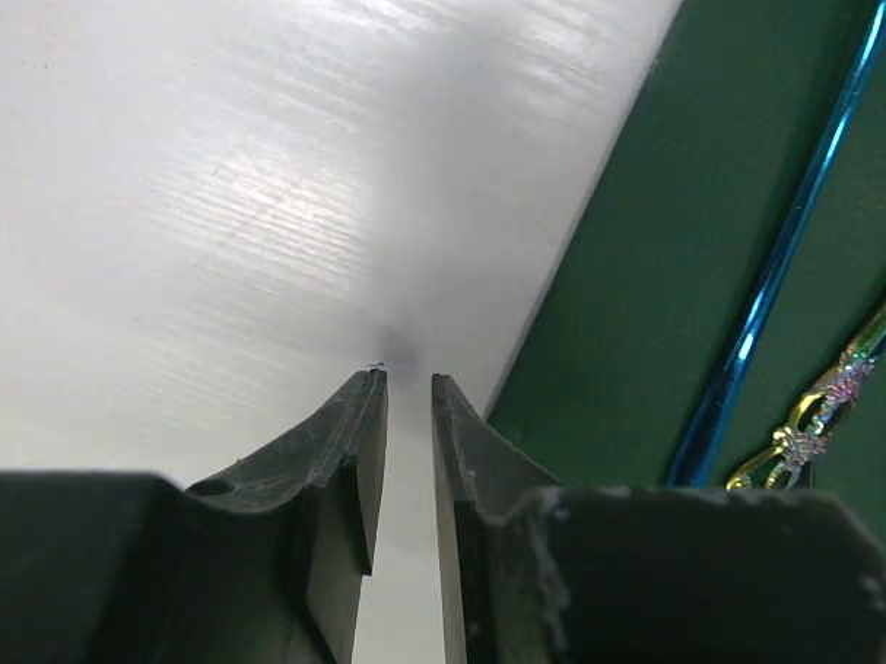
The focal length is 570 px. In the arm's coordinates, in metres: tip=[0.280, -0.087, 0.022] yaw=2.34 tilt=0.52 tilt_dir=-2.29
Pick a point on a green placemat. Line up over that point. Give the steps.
Green placemat: at (641, 307)
Going straight down, the gripper lands at: (411, 359)
Gap right in the picture ≈ 0.062 m
Gap up in the picture ≈ 0.018 m
Picture right, in the arm's axes = (cos(yaw), sin(yaw)) = (cos(2.34), sin(2.34)) = (-0.696, 0.718)
Picture up, in the arm's axes = (-sin(yaw), cos(yaw)) = (-0.718, -0.696)
Move = gap right * picture right + gap up * picture up = 0.062 * (-0.696, 0.718) + 0.018 * (-0.718, -0.696) = (-0.056, 0.032) m
Target = tip + move = (0.280, -0.087) + (-0.056, 0.032) = (0.224, -0.055) m
Length of the move = sqrt((-0.056)^2 + 0.032^2) = 0.064 m
Lined up before moving (within 0.02 m)? 0.064 >= 0.02, so no
